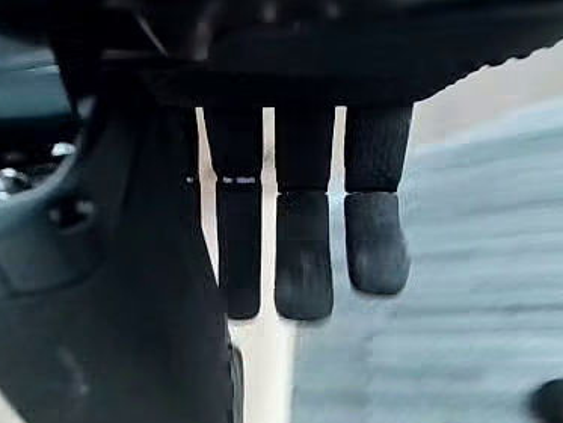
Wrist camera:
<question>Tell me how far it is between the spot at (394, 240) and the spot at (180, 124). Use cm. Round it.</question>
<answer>About 7 centimetres</answer>
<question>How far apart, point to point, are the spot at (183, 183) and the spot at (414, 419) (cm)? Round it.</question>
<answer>About 57 centimetres</answer>
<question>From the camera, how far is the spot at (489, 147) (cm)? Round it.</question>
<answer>About 62 centimetres</answer>
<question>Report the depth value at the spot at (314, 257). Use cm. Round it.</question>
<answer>About 13 centimetres</answer>
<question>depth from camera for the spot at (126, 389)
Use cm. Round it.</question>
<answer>About 7 centimetres</answer>
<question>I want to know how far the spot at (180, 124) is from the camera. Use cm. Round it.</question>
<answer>About 10 centimetres</answer>
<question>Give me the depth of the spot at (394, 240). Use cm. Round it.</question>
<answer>About 14 centimetres</answer>
